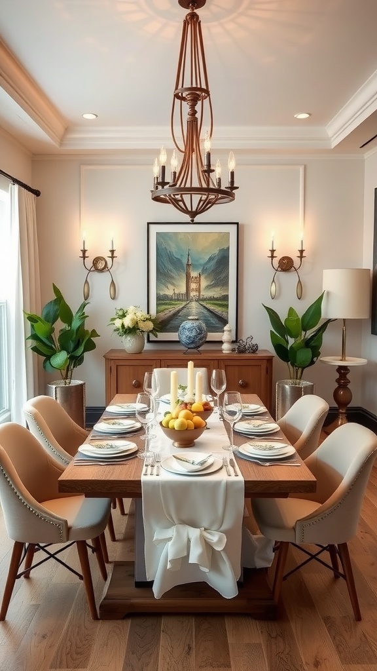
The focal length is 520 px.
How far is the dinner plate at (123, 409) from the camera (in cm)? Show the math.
Edge pixels: (105, 410), (147, 408)
Real size ≈ 25.0 cm
Size in pixels = √((147 − 105)² + (410 − 408)²) = 42 px
Depth = focal length × real size ÷ size in pixels = 520 × 25.0 ÷ 42 = 309.5 cm
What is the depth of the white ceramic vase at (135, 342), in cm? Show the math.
Edge pixels: (122, 342), (145, 342)
Real size ≈ 21.6 cm
Size in pixels = 145 − 122 = 23 px
Depth = focal length × real size ÷ size in pixels = 520 × 21.6 ÷ 23 = 488.3 cm
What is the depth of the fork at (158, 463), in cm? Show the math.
Edge pixels: (158, 452), (157, 476)
Real size ≈ 9.8 cm
Size in pixels = √((158 − 157)² + (476 − 452)²) = 24 px
Depth = focal length × real size ÷ size in pixels = 520 × 9.8 ÷ 24 = 212.3 cm
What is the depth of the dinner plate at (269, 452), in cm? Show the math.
Edge pixels: (236, 448), (295, 453)
Real size ≈ 25.5 cm
Size in pixels = √((295 − 236)² + (453 − 448)²) = 59 px
Depth = focal length × real size ÷ size in pixels = 520 × 25.5 ÷ 59 = 224.7 cm
